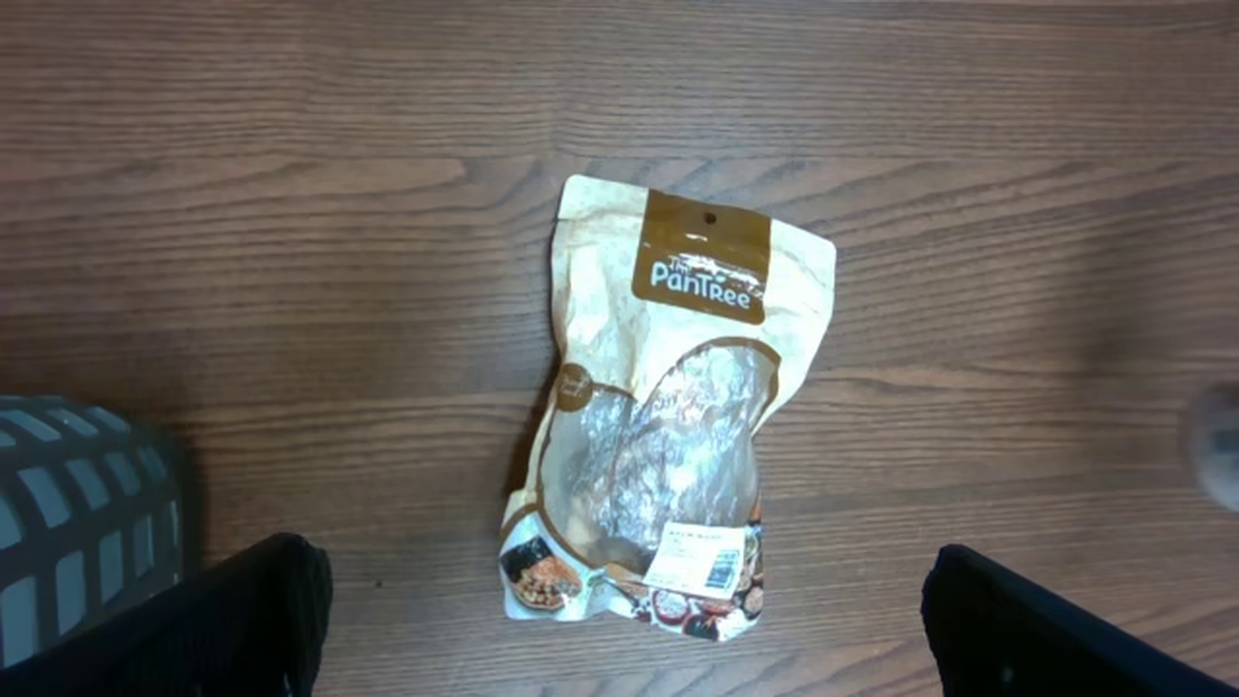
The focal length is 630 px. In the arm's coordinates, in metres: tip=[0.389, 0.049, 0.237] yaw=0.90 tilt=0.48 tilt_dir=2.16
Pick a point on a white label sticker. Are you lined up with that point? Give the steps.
White label sticker: pixel (699, 560)
Spot straight below the gripper: (552, 417)
Gap right in the picture ~ 0.072 m
Gap up in the picture ~ -0.070 m
Picture right, in the arm's axes = (cos(yaw), sin(yaw)) = (cos(0.90), sin(0.90)) = (0.622, 0.783)
Picture up, in the arm's axes = (-sin(yaw), cos(yaw)) = (-0.783, 0.622)
Move = gap right * picture right + gap up * picture up = 0.072 * (0.622, 0.783) + (-0.070) * (-0.783, 0.622) = (0.100, 0.013) m
Goal = tip + move = (0.389, 0.049) + (0.100, 0.013) = (0.489, 0.062) m
Distance to move = sqrt(0.100**2 + 0.013**2) = 0.101 m
Lined up (within 0.02 m)? 0.101 >= 0.02, so no
